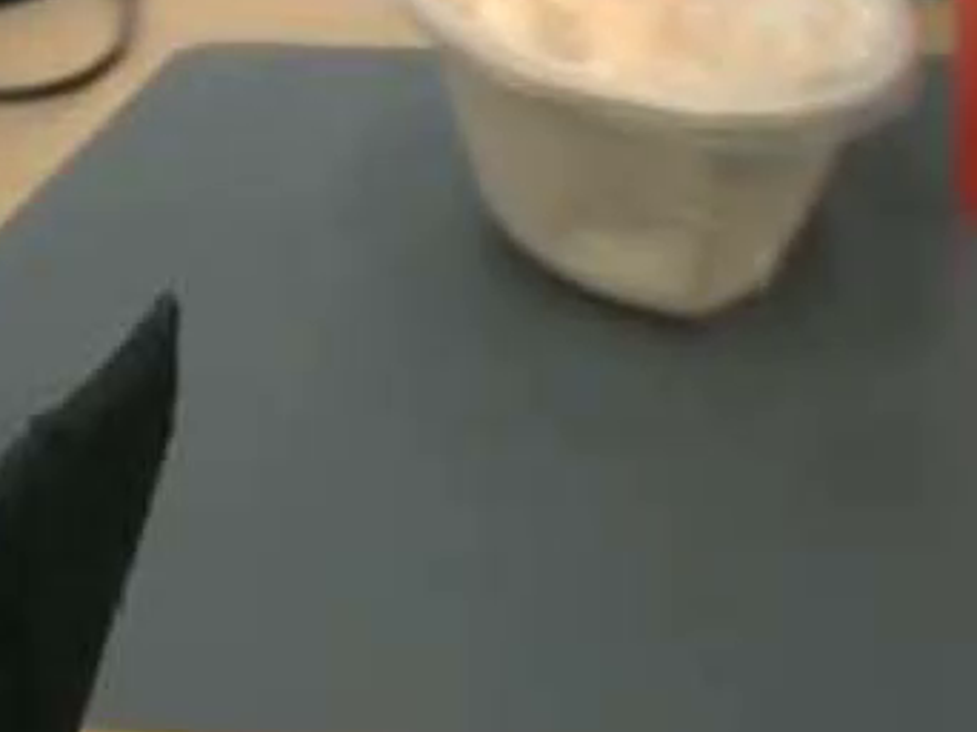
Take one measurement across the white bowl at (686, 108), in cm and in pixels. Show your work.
True span ≈ 13.5 cm
Opposite edges: (452, 108), (892, 108)
Apparent span = 892 − 452 = 440 px
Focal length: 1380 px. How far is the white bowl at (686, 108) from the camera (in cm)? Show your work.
Depth = focal length × true span ÷ apparent span = 1380 × 13.5 ÷ 440 = 42.3 cm
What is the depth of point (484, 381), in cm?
40.2
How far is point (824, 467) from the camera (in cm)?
36.4
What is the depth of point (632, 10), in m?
0.52
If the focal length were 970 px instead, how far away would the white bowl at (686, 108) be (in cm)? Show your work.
Depth = focal length × true span ÷ apparent span = 970 × 13.5 ÷ 440 = 29.8 cm
